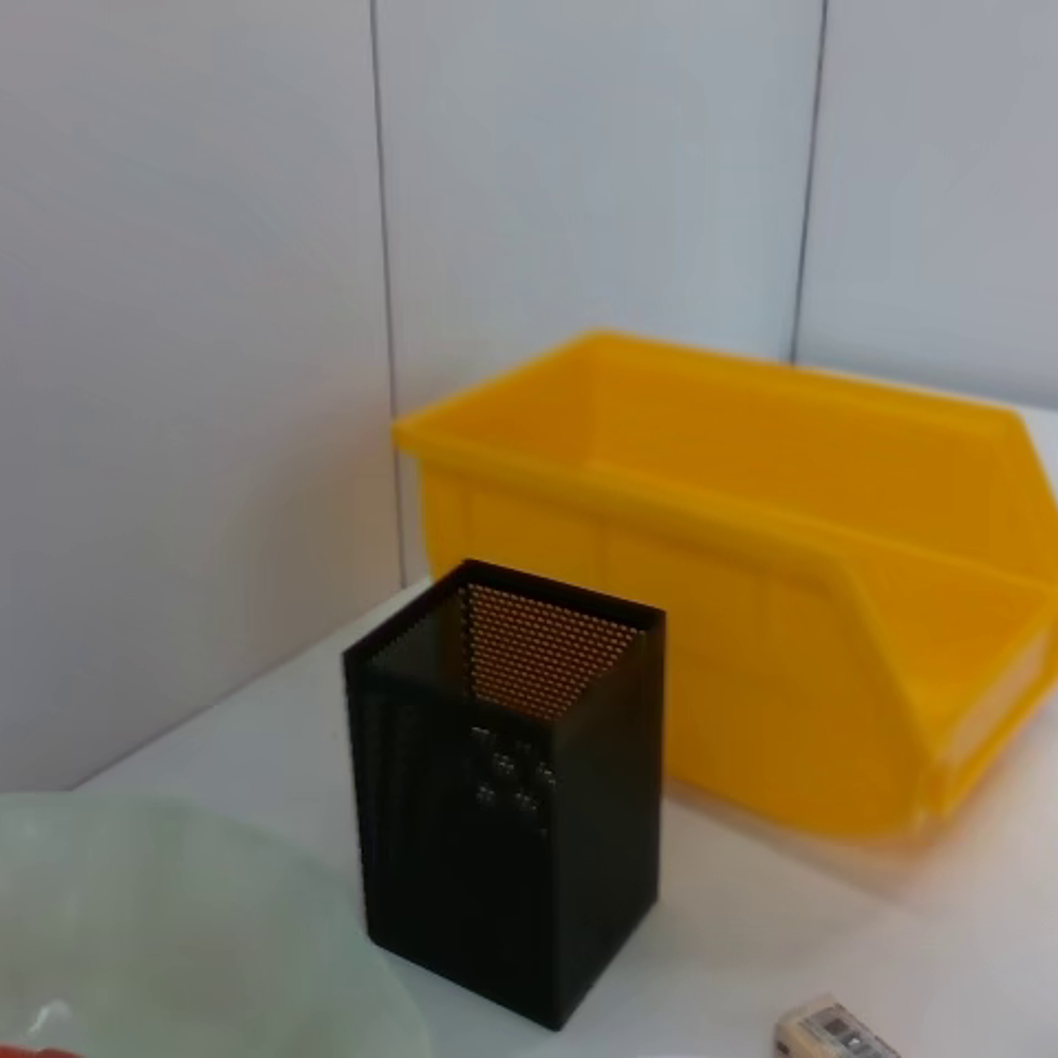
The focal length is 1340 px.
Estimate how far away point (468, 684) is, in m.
0.44
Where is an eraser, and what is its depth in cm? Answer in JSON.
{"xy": [840, 1028], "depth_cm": 38.2}
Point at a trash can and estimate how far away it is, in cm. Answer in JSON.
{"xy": [752, 580], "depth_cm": 42.7}
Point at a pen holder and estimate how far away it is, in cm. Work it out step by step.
Position in the image: (512, 821)
Edges: (495, 1002), (507, 570)
Apparent size = √((507 - 495)² + (1002 - 570)²) = 432 px
Actual size ≈ 13.2 cm
Distance = focal length × actual size / apparent size = 1340 × 13.2 / 432 = 40.9 cm
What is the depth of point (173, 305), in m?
0.47
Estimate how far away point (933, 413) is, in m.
0.50
